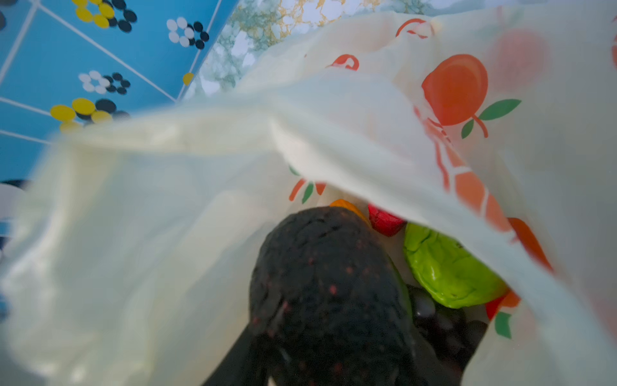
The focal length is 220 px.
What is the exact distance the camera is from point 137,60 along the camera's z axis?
402 millimetres

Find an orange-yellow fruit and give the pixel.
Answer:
(347, 205)

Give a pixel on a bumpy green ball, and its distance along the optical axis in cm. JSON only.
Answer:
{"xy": [447, 271], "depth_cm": 13.8}

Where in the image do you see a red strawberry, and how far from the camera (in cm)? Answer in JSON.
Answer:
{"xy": [386, 222], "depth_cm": 17.7}

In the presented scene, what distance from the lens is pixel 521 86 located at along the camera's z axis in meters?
0.136

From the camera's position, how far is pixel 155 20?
38.9 centimetres

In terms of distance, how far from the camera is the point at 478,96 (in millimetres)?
151

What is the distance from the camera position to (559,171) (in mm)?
121

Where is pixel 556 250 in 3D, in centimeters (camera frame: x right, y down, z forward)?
(12.5, 3.2, 11.6)

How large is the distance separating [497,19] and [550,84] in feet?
0.177

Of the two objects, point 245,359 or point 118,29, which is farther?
point 118,29

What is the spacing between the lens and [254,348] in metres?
0.068

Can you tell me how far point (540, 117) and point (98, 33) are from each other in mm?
584

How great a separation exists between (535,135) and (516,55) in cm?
4.9

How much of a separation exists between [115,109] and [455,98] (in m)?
0.575

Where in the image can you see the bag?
[167,234]

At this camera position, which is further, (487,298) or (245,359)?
(487,298)

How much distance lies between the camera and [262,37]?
0.342 metres

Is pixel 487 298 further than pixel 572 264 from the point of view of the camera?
Yes

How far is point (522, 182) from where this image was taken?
0.135 metres

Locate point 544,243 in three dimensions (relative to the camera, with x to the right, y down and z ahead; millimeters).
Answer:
(123, 30, 121)
